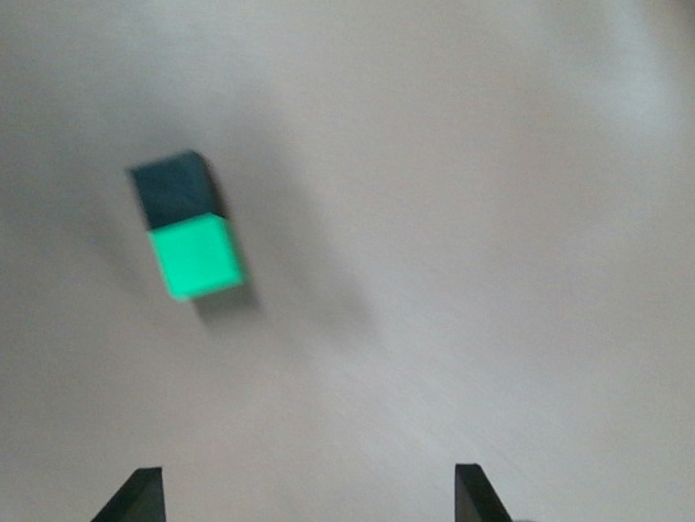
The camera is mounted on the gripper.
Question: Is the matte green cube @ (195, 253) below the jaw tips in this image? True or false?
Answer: False.

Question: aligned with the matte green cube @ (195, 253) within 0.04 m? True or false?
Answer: false

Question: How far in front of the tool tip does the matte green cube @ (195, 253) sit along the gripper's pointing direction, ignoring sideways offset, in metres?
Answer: Close to 0.089 m.

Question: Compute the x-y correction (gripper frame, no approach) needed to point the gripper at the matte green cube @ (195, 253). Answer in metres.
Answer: Move 0.061 m left and 0.070 m up.

